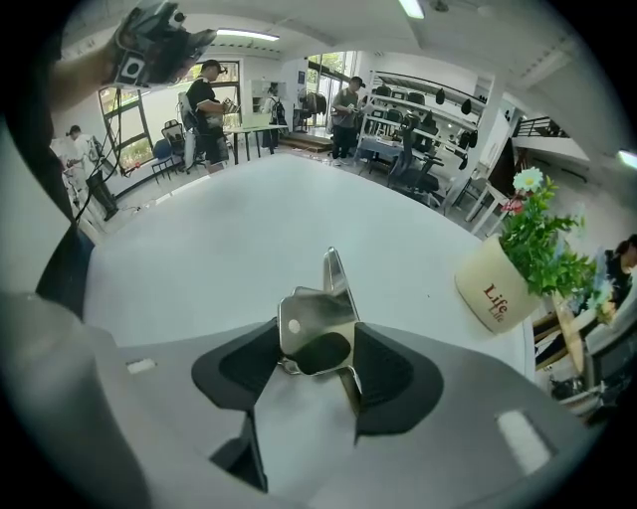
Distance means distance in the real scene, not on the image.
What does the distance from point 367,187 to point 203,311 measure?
38.1 centimetres

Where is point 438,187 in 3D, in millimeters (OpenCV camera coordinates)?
(1507, -758, 1461)

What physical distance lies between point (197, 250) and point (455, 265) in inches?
15.19

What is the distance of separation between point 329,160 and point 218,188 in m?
3.271

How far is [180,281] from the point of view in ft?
0.466

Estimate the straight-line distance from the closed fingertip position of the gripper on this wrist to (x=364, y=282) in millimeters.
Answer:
86

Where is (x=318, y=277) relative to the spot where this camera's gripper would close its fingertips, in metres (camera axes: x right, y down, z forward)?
(0.011, -0.022, 0.057)

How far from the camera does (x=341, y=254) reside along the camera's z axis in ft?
0.622

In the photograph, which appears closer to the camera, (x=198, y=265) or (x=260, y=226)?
(x=198, y=265)

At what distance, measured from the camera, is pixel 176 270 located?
150 mm

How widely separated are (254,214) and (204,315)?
0.165m

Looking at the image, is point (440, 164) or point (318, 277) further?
point (440, 164)

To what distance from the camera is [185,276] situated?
0.147 m

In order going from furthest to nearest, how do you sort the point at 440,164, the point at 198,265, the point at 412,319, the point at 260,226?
the point at 440,164 → the point at 260,226 → the point at 198,265 → the point at 412,319

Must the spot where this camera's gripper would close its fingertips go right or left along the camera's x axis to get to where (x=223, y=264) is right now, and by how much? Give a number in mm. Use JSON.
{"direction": "left", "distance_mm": 103}

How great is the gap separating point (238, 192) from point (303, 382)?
1.055ft

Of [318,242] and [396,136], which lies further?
[396,136]

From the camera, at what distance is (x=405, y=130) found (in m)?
1.423

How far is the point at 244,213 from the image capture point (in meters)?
0.233

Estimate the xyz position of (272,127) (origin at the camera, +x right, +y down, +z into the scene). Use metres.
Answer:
(-0.523, -1.496, 1.520)

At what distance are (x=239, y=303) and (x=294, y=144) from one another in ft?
14.846

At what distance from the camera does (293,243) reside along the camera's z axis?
0.197 m

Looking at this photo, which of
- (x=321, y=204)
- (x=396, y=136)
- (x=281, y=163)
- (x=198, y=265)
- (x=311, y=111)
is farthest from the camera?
(x=311, y=111)

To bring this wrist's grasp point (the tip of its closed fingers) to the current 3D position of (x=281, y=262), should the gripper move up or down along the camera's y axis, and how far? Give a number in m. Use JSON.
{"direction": "up", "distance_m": 0.037}

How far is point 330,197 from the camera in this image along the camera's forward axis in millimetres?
285

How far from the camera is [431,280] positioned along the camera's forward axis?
0.554ft

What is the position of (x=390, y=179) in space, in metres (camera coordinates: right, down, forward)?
(1.133, -1.049, 2.002)
